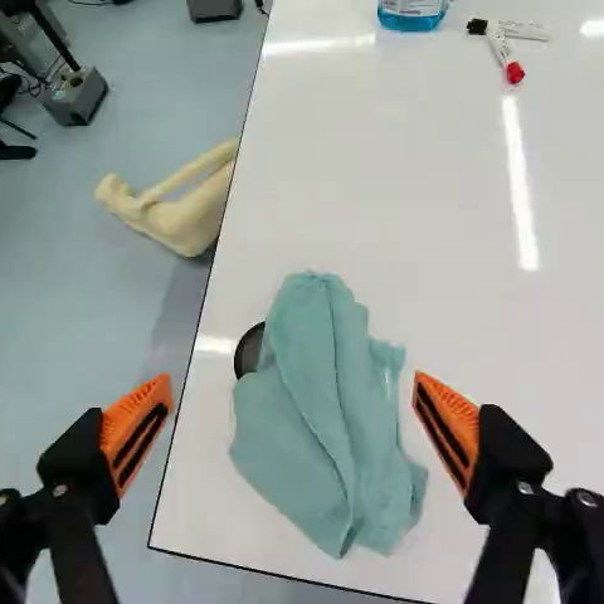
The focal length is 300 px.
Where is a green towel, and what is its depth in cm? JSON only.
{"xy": [321, 408], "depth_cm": 25.3}
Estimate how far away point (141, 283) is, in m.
1.322
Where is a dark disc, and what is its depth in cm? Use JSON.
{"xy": [248, 352], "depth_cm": 31.6}
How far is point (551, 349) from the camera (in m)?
0.283
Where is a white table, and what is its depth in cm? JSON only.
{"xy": [578, 326], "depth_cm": 28.8}
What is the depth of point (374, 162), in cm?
39.2
